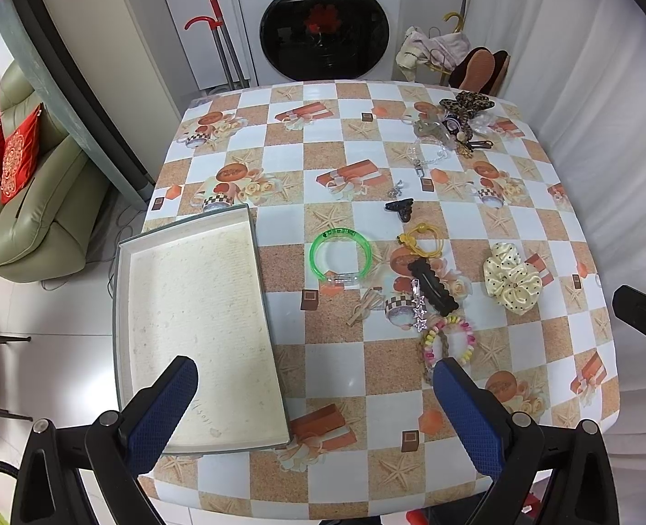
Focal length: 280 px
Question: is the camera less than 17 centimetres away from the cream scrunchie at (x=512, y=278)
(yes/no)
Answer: No

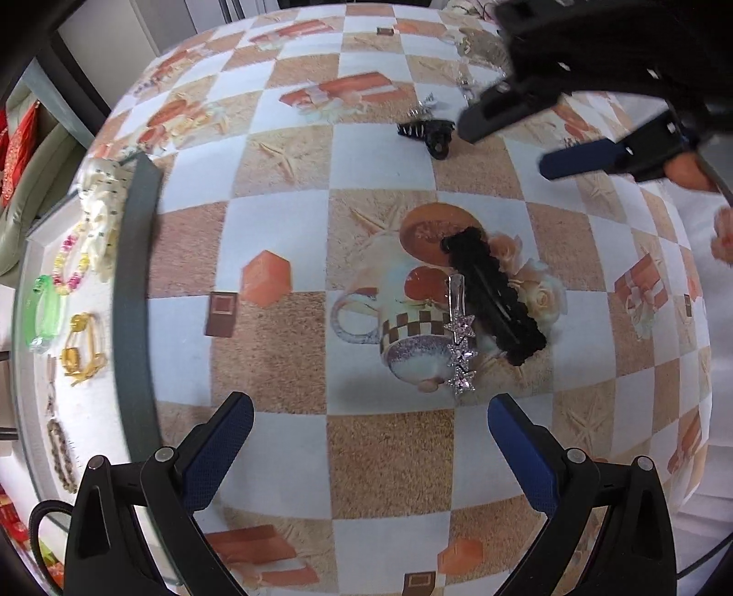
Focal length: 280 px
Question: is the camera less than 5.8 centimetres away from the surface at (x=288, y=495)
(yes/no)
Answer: No

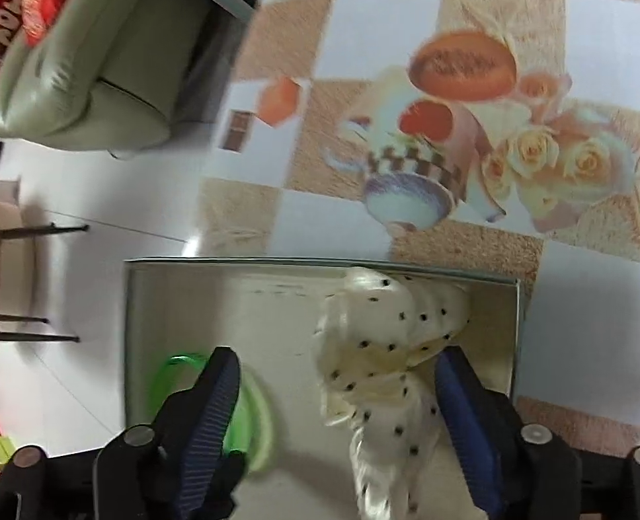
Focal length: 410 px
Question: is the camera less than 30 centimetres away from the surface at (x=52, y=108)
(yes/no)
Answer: No

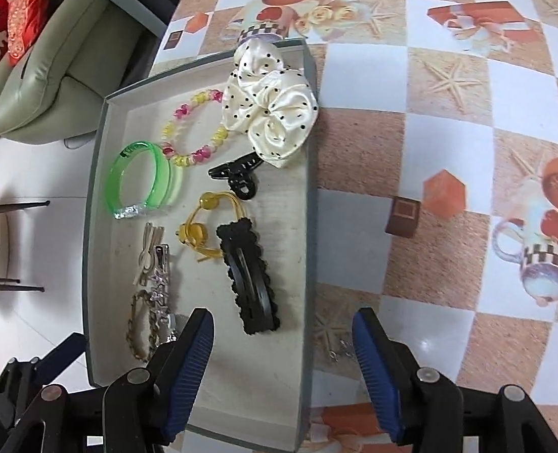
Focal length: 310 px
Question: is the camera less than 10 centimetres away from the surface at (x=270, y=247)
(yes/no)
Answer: No

